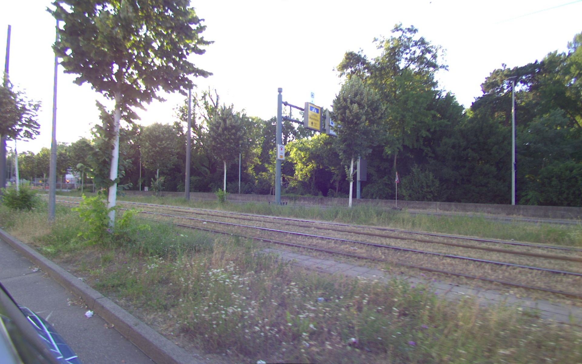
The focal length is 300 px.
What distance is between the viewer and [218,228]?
10.0m

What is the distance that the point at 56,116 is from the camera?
9.32 m

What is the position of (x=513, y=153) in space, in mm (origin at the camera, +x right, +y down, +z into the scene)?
(16299, -1904, 21667)

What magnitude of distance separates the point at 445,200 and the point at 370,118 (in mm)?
12993

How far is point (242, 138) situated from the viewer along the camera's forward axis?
2126 cm

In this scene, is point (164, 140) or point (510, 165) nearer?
point (510, 165)

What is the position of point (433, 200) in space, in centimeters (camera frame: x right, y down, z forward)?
(1154, 153, 2375)

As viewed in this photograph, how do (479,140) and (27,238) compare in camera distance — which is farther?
(479,140)

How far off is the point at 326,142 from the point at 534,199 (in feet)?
52.4

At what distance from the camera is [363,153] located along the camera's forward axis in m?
15.4

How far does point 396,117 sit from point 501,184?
9.34 metres

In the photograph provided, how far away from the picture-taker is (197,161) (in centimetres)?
4519

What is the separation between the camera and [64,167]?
153ft

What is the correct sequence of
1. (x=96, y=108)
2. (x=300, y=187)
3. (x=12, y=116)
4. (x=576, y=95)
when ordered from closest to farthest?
(x=96, y=108) < (x=12, y=116) < (x=300, y=187) < (x=576, y=95)

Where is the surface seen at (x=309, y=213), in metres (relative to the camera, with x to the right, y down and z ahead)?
(1.06, 1.43, 13.80)

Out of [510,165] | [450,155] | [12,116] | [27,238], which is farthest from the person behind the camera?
[450,155]

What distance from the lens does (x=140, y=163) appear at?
57101mm

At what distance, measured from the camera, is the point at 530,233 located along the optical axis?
28.1 feet

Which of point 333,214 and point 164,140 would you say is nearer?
point 333,214

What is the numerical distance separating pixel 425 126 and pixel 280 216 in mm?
18065

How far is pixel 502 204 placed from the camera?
2173 centimetres

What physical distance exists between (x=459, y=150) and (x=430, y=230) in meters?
15.3

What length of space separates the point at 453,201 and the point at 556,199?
6.33 meters
